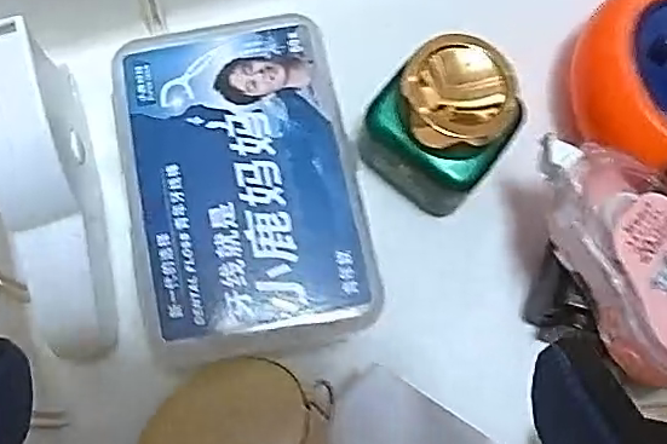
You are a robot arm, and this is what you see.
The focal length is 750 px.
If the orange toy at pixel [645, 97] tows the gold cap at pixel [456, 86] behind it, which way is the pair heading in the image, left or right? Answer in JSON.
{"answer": "right"}
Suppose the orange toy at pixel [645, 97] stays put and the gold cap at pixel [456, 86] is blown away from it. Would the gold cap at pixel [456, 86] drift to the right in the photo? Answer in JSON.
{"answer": "no"}
